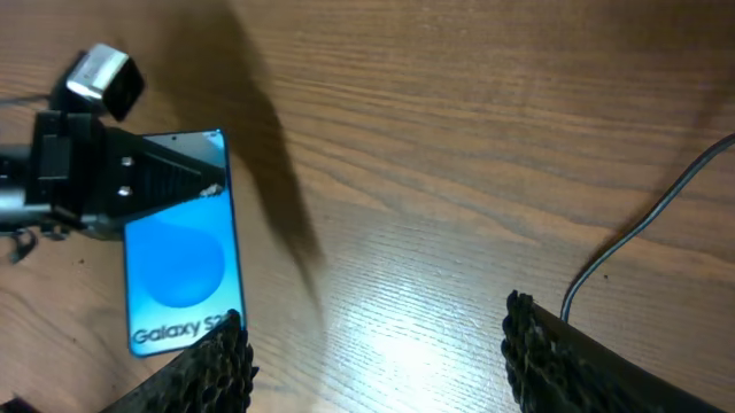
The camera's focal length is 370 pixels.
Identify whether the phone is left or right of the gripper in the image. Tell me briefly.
Left, judging by the image.

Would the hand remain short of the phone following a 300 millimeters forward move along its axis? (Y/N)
N

